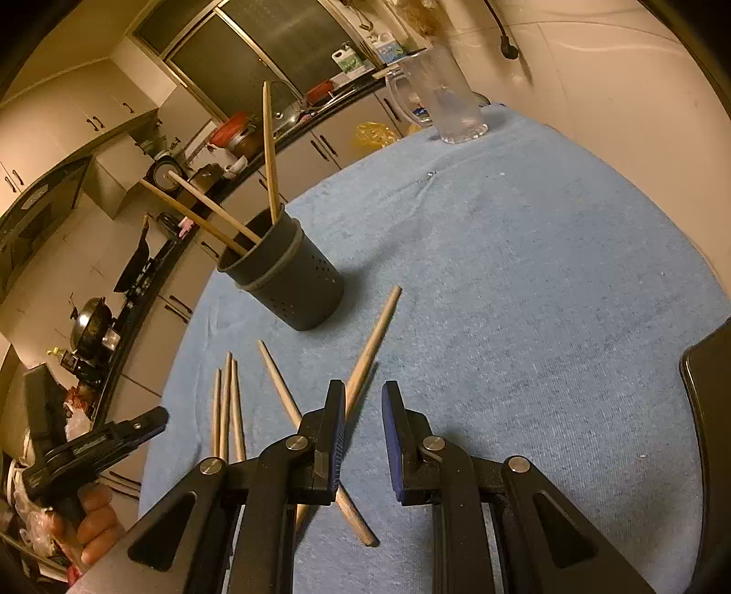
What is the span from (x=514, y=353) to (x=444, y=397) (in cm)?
5.1

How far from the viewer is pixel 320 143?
121.8 centimetres

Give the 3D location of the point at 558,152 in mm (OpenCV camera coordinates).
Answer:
(222, -184, 217)

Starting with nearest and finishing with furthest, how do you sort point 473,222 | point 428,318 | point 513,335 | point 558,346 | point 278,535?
point 278,535 → point 558,346 → point 513,335 → point 428,318 → point 473,222

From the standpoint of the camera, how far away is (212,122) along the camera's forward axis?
1447mm

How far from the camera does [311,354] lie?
0.248 m

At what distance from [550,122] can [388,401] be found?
673 millimetres

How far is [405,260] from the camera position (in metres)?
0.250

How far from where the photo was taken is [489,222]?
21.9 cm

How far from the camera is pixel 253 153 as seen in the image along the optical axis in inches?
58.55

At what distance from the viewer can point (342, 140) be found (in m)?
1.207

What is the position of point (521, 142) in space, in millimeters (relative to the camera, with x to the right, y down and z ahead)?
(202, -217, 259)

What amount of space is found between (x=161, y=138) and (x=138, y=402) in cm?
192.3

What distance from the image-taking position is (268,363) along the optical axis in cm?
27.0

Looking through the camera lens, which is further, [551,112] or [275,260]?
[551,112]

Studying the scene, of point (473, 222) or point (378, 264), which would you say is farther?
point (378, 264)

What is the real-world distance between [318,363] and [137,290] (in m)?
1.271

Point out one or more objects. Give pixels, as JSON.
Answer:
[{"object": "clear glass mug", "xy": [450, 105]}, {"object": "white wall", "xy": [617, 92]}]
